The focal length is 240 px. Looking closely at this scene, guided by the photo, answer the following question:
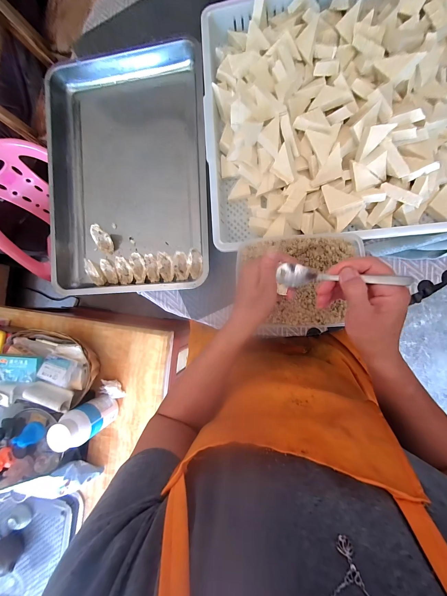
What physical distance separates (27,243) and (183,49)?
1.076m

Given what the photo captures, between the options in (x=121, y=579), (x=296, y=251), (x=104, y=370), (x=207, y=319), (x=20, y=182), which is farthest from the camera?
(x=20, y=182)

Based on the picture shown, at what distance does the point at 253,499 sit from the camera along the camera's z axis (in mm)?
195

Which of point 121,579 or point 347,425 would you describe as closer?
point 121,579

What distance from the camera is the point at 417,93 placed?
390 mm

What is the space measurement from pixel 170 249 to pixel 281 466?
0.417 meters

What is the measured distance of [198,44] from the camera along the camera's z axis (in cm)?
46.6

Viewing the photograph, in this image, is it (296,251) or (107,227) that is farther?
(107,227)

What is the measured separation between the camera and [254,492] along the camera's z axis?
19.9 centimetres

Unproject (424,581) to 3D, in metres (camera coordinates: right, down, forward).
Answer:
(0.122, 0.172, 0.143)

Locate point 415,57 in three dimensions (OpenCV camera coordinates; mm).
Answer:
(286, -357, 350)

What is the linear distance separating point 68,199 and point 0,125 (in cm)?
92.8

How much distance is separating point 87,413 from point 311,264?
0.606m

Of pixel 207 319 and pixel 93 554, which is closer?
pixel 93 554

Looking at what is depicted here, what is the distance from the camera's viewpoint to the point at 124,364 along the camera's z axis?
2.178ft

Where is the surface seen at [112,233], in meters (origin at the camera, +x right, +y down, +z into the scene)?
(-0.250, -0.145, 0.528)

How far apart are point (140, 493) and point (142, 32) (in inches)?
36.74

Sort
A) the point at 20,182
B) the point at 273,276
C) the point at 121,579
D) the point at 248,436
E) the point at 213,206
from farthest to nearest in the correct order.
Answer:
1. the point at 20,182
2. the point at 213,206
3. the point at 273,276
4. the point at 248,436
5. the point at 121,579

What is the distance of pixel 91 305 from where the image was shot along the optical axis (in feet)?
4.419

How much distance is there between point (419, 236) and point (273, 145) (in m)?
0.302

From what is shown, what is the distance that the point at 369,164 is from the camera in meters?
0.374

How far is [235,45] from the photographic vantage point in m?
0.479

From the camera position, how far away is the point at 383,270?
24.6cm
